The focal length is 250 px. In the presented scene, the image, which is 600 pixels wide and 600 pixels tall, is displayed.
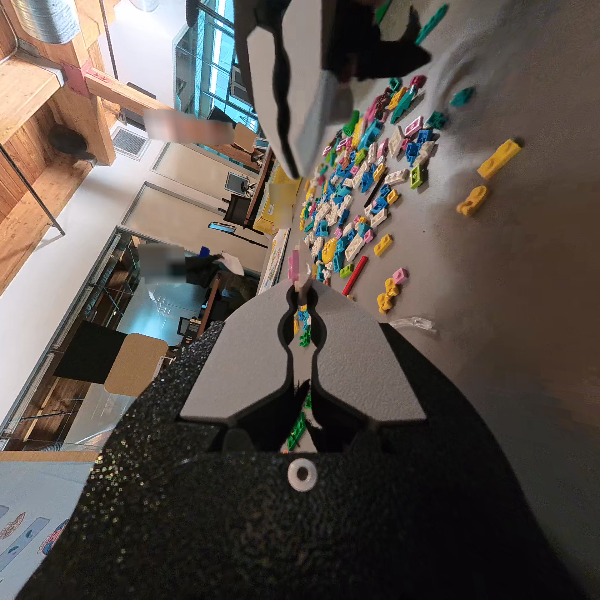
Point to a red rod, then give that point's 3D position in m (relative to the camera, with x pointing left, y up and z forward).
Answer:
[355, 274], at (-0.047, 0.021, 0.211)

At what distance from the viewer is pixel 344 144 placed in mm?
349

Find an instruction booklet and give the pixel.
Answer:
(276, 259)

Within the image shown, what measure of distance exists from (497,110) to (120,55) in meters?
5.848

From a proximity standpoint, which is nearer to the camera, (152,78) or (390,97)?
(390,97)

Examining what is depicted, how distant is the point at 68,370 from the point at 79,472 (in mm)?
1283

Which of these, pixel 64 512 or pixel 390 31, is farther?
pixel 390 31

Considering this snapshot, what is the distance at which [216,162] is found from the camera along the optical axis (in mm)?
4880

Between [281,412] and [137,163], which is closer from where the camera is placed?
[281,412]

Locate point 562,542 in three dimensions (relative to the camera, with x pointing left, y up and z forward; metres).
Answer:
(-0.071, -0.066, 0.068)

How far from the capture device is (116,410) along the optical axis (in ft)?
10.361

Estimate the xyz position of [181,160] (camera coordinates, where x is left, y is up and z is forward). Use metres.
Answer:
(2.157, 2.537, 4.566)

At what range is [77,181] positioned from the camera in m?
3.614

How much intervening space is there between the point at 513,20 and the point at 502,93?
49 mm

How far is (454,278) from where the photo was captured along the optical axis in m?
0.125

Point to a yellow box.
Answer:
[276,201]

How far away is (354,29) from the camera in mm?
139

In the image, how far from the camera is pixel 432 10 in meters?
0.237

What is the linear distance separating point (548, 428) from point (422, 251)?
10.1cm

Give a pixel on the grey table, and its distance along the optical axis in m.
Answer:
[487,324], 0.104 m

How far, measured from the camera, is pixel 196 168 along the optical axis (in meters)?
4.648
